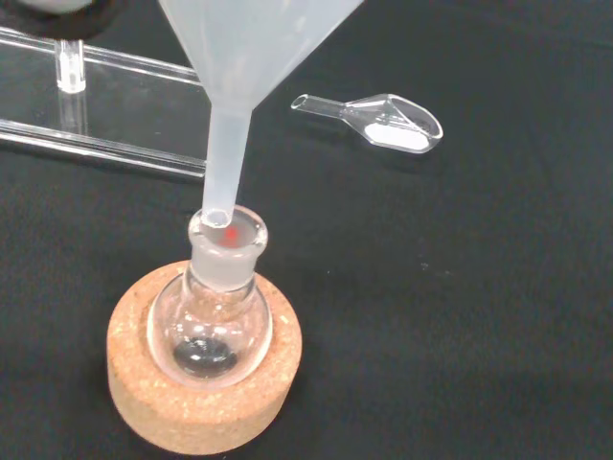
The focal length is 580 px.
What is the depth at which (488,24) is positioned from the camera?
587 mm

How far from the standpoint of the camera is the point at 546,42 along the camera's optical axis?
1.941ft

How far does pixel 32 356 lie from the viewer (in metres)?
0.248

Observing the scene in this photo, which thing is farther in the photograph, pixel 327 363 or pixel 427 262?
pixel 427 262

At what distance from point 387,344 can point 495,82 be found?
0.308m

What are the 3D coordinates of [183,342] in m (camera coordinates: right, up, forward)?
(-0.047, -0.042, 0.220)

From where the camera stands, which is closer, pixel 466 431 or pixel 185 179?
pixel 466 431

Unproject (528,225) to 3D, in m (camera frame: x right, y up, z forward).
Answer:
(0.143, 0.003, 0.386)

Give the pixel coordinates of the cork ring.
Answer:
(203,410)

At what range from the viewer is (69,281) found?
0.277 metres

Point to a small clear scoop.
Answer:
[383, 120]

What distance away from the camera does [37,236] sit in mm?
289

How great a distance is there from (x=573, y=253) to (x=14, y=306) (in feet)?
1.054

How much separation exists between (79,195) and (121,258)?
48 millimetres

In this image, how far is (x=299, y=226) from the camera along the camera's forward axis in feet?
1.101

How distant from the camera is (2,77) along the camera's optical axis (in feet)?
1.169

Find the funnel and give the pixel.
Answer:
[239,85]

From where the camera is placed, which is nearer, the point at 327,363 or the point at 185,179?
the point at 327,363

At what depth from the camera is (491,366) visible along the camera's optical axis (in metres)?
0.301

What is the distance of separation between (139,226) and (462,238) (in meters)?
0.192
